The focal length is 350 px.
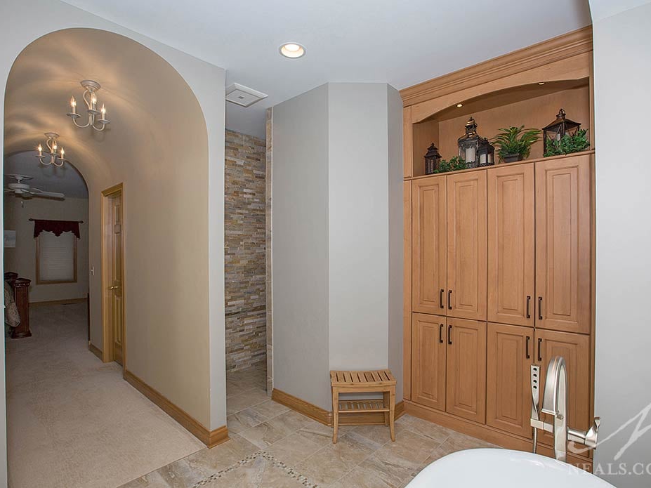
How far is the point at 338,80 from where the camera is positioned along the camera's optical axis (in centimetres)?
290

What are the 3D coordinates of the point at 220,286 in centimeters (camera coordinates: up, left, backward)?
(-32, 81, -268)

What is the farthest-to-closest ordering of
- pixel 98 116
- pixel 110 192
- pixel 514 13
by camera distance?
pixel 110 192 → pixel 98 116 → pixel 514 13

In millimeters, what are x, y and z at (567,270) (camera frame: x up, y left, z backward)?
(-181, -1639, -2359)

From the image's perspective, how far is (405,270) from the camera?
312 cm

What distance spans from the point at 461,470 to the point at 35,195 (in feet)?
33.4

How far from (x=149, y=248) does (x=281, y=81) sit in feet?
6.56

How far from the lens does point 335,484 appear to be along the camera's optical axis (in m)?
2.17

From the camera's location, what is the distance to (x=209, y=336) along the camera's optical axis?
8.58ft

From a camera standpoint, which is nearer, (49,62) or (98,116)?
(49,62)

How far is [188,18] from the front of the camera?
82.2 inches

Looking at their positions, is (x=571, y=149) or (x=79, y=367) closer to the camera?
(x=571, y=149)

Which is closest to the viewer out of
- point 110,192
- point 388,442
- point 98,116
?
point 388,442

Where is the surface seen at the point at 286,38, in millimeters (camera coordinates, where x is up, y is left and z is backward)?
(1352, 258, -2291)

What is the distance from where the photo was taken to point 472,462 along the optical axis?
1470 millimetres

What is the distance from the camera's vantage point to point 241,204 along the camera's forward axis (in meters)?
4.18

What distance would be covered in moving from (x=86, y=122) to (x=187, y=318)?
239 centimetres

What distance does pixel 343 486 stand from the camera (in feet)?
7.04

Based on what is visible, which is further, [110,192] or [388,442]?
[110,192]

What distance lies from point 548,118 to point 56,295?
11.0m

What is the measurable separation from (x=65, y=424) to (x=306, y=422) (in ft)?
6.58

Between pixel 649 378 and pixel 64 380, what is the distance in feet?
16.4

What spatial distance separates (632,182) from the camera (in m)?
1.73
